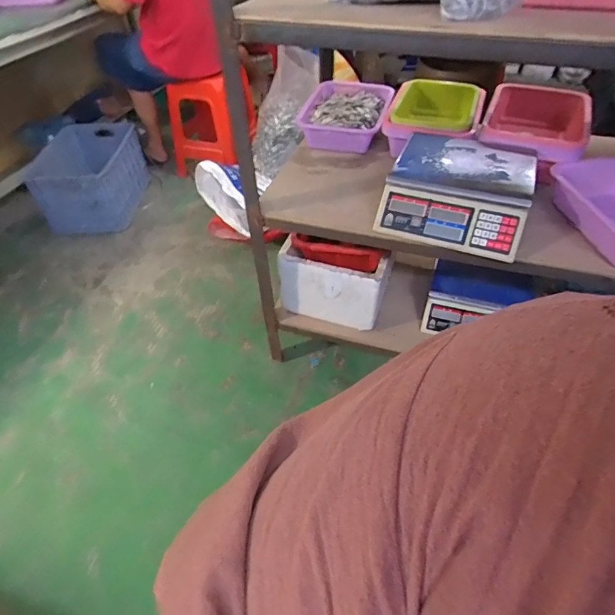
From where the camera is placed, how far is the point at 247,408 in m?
1.106

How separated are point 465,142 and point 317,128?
0.355 metres

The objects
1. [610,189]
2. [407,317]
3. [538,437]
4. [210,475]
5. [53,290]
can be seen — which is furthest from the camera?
[53,290]

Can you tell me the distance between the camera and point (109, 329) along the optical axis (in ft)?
4.726

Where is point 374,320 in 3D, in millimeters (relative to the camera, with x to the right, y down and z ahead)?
(177, 35, 1080)

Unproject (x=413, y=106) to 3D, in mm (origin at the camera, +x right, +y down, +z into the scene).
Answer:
(294, -562, 1142)

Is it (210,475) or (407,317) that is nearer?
(210,475)

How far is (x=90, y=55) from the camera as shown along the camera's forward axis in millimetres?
1912

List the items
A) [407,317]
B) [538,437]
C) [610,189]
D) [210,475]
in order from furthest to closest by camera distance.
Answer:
1. [407,317]
2. [210,475]
3. [610,189]
4. [538,437]

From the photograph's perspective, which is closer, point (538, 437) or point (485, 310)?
point (538, 437)

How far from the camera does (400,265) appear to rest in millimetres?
1276

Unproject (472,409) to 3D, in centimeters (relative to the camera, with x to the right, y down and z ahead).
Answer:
(5.1, 3.2, 12.8)

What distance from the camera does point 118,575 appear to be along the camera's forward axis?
3.094 feet

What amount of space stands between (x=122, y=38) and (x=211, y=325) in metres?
1.373

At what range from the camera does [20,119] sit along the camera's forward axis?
1.936m

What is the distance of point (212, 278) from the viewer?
5.493 feet

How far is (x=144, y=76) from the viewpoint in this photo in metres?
1.730

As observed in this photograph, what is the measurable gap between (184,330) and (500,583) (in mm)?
1409

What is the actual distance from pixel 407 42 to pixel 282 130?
1.117m

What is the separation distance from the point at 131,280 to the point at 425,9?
1.335m

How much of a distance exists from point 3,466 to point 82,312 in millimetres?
582

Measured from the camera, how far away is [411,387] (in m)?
0.152

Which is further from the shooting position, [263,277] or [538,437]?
[263,277]
